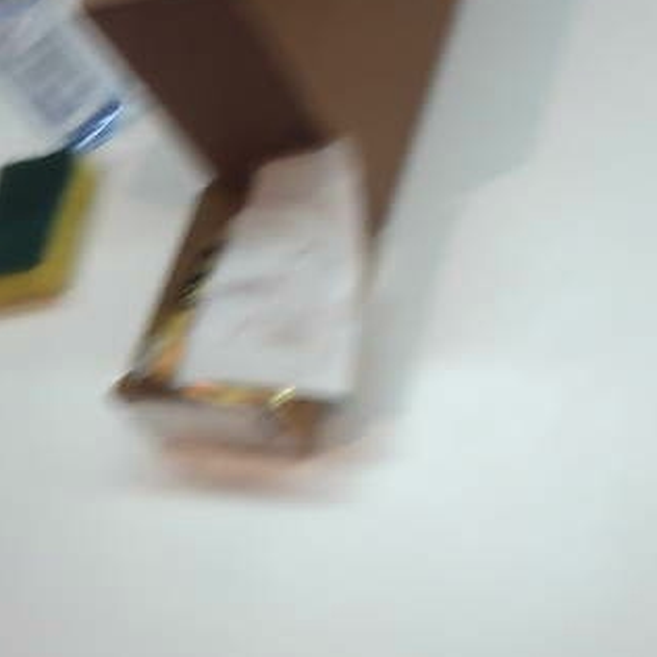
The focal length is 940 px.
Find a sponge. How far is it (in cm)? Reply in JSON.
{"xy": [25, 246], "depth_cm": 62.6}
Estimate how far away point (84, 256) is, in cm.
64.5
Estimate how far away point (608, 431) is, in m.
0.434
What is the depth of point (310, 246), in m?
0.478
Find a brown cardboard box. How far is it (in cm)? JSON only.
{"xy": [285, 28], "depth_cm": 44.3}
